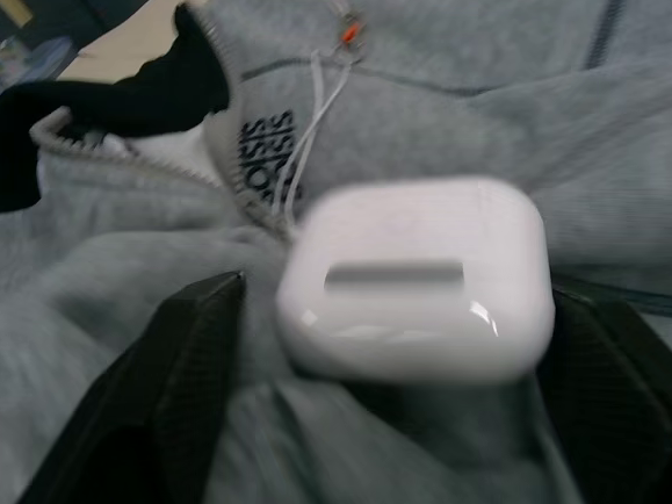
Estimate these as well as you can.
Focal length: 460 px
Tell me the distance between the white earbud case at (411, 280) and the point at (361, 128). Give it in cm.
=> 11.9
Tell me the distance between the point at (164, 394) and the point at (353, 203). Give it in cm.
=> 5.5
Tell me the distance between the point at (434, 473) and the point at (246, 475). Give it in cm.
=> 3.3
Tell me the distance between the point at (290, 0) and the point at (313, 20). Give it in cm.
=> 2.0
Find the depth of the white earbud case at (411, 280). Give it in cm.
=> 8.2
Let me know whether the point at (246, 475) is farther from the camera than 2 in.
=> Yes
